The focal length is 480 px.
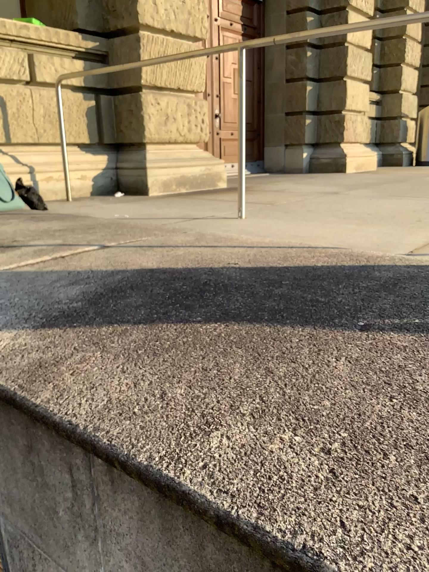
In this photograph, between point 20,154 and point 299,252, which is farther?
point 20,154

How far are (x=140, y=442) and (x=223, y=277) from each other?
2.68 feet

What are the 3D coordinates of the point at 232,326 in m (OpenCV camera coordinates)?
(0.04, 0.10, 1.04)

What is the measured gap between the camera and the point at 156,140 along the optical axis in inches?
186

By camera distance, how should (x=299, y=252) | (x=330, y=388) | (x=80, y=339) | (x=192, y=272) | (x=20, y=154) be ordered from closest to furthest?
(x=330, y=388), (x=80, y=339), (x=192, y=272), (x=299, y=252), (x=20, y=154)

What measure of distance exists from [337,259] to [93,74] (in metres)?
3.70

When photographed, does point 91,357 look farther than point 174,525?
Yes

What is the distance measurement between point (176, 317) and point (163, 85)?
4.07 metres

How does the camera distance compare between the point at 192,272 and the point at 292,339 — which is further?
the point at 192,272

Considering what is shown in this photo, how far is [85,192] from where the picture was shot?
4457 mm

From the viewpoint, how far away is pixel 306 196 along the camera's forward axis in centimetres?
369

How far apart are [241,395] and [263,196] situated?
3.09 m

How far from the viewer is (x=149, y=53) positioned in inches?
178

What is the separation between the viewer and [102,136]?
4.69m

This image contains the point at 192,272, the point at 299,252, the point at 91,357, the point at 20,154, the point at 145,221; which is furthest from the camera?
the point at 20,154

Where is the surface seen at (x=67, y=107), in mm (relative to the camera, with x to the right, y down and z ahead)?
(-1322, -1556, 4316)

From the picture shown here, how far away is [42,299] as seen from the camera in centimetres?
127

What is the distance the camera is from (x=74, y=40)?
4.27m

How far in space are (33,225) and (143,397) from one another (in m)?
1.97

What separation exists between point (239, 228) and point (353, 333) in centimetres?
154

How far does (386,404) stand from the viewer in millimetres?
723

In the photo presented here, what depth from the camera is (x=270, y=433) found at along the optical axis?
67 cm

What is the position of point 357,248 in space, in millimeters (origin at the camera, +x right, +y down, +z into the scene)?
(606, -133, 2014)
